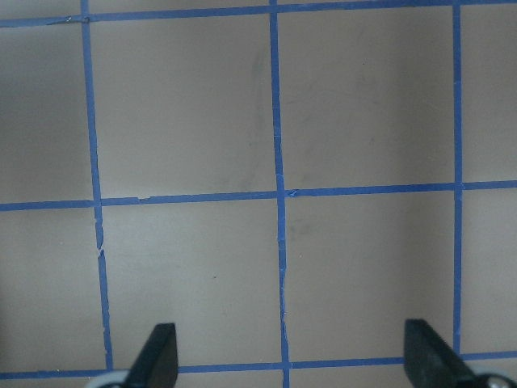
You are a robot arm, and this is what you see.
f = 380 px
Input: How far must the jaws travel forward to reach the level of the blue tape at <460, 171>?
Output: 13.7 inches
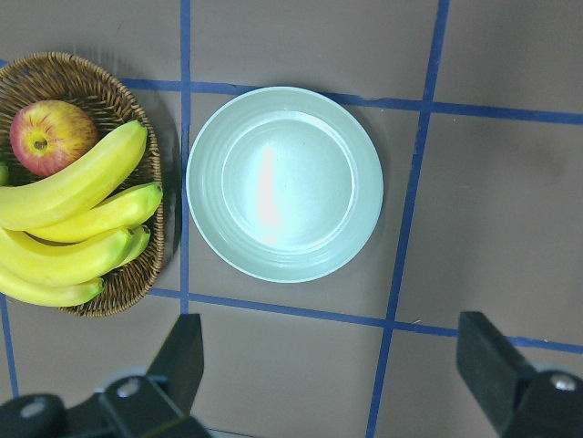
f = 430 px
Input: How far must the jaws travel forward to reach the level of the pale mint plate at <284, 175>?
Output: 11.2 inches
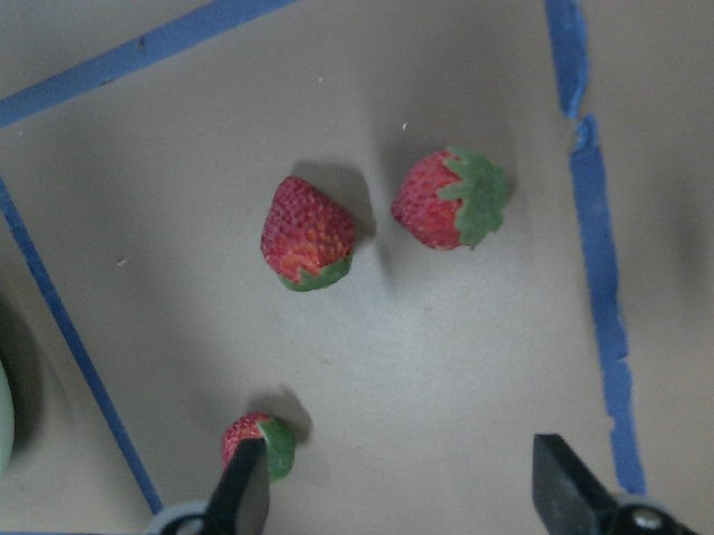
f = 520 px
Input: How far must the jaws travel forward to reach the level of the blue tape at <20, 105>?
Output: 2.4 inches
